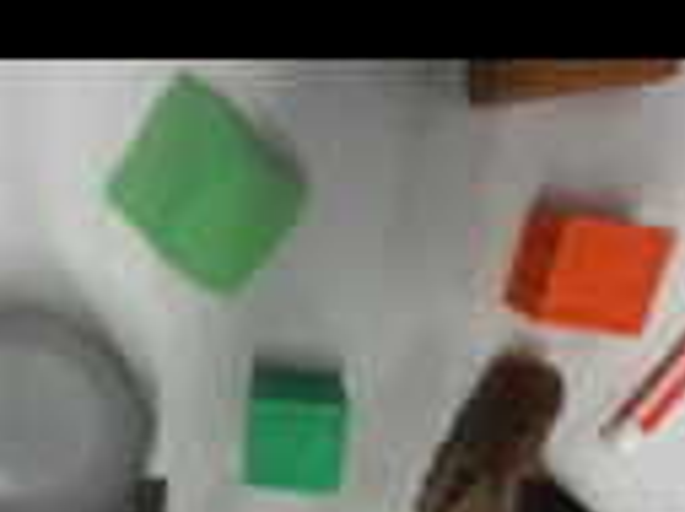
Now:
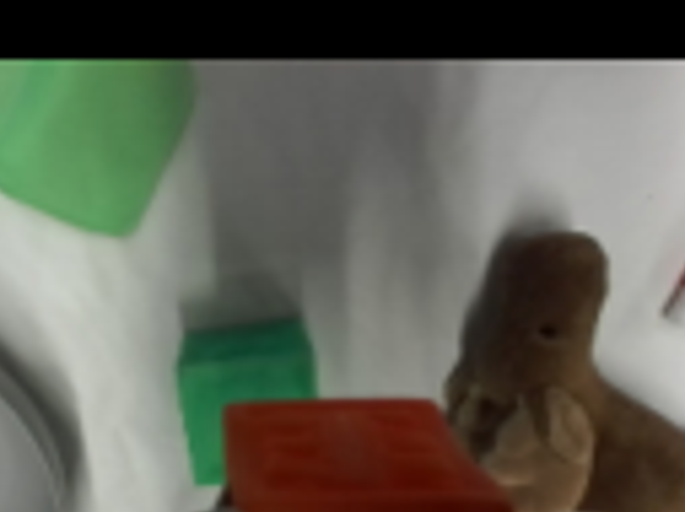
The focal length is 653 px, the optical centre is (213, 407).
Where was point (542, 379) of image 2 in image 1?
[502, 462]
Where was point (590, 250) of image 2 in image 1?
[554, 380]
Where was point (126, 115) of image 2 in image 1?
[257, 218]
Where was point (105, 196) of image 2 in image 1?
[226, 267]
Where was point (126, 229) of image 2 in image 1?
[230, 289]
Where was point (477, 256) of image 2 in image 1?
[477, 364]
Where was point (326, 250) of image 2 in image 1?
[370, 336]
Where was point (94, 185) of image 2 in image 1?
[221, 259]
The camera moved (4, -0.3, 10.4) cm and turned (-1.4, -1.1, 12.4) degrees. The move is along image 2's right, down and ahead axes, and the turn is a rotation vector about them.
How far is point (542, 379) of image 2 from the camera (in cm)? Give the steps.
Match in image 1: (502, 462)
Lens distortion: small
Corrected for the turn = (502, 462) rotated by (1.4, 1.1, -12.4) degrees = (520, 381)
Disparity in x = 520 - 542 = -22 px
Pixels from centre = 520 - 213 = 307 px
Depth = (focal length × move right - pixels from centre × move ahead) / disparity = (653 × 4 - 307 × 10.4) / (-22) = (2612 - 3192.8) / (-22) = -580.8 / (-22) = 26.4 cm
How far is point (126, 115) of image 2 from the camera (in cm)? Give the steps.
Match in image 1: (257, 218)
Lens distortion: small
Corrected for the turn = (257, 218) rotated by (1.4, 1.1, -12.4) degrees = (226, 194)
Disparity in x = 226 - 126 = 100 px
Pixels from centre = 226 - 213 = 13 px
Depth = (focal length × move right - pixels from centre × move ahead) / disparity = (653 × 4 - 13 × 10.4) / 100 = (2612 - 135.2) / 100 = 2476.8 / 100 = 24.8 cm
